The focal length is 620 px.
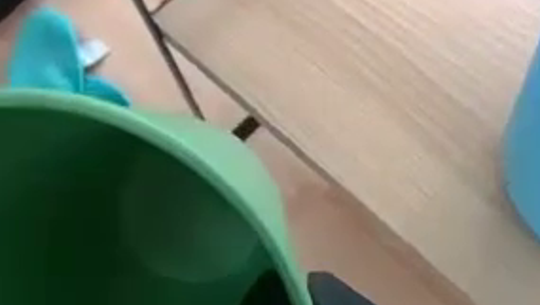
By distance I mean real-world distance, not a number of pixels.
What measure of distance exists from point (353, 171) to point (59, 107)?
0.17 metres

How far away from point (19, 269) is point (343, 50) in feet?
0.55

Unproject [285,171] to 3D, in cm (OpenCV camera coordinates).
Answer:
(1.0, 1.3, 40.7)

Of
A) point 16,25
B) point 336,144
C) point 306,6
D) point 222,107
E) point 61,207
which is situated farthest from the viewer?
point 16,25

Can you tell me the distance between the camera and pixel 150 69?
0.46 metres

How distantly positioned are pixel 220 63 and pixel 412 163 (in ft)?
0.31

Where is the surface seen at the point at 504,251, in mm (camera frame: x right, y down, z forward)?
(83, 35, 219)

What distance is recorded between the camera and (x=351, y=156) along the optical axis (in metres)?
0.24

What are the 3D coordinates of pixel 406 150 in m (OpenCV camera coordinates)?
(0.053, 0.000, 0.241)

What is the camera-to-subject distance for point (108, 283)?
6.41 inches

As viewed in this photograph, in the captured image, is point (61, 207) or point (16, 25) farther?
point (16, 25)

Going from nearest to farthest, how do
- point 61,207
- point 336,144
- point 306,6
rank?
point 61,207, point 336,144, point 306,6

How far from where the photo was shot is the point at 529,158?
183mm

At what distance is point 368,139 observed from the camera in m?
0.25

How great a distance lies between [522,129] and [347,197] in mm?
76

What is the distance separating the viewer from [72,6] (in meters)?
0.49

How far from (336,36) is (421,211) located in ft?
0.28

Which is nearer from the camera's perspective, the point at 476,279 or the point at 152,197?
the point at 152,197

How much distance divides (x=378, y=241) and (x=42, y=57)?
0.924ft

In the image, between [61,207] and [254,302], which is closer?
[254,302]

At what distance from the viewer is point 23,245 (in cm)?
14.1

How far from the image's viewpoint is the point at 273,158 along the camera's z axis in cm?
41.2

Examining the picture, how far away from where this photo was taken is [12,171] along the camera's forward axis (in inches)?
4.99
